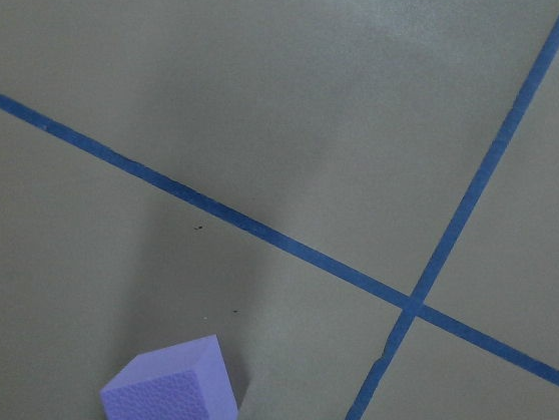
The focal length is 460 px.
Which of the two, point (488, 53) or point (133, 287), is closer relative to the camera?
point (488, 53)

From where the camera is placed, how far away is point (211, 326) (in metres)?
0.33

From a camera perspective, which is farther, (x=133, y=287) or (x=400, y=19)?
(x=133, y=287)

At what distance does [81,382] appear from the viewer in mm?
341

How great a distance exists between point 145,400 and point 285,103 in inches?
8.17

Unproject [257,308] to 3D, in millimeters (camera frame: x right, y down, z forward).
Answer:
(-15, 70, 329)

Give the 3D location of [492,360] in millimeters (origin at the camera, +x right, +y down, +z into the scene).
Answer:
(149, 105, 320)

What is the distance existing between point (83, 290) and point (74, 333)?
0.03 metres

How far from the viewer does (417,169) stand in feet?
1.03

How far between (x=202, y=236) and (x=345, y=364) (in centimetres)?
13.6

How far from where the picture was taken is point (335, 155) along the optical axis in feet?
1.04

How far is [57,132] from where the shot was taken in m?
0.33

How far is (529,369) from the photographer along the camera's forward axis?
31.9cm

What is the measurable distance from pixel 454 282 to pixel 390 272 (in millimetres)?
45

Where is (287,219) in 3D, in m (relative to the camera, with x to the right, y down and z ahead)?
(0.005, 0.006, 0.323)

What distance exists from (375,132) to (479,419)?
215 millimetres

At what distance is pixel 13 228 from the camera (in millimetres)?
336

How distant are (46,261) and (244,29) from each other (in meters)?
0.22

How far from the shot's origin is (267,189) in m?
0.32

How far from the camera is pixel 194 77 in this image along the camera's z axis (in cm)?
32.0

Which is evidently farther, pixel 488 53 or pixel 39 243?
pixel 39 243
